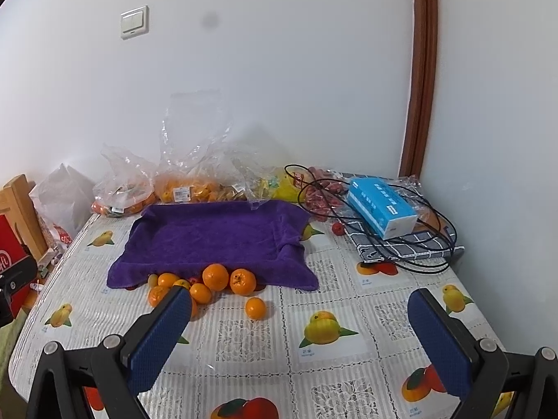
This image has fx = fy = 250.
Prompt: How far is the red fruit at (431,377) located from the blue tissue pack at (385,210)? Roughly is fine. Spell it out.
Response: thirty-three centimetres

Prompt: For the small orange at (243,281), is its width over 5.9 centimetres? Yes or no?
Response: no

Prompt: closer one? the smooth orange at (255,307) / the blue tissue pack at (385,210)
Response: the smooth orange

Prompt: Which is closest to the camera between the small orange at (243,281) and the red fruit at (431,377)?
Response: the red fruit

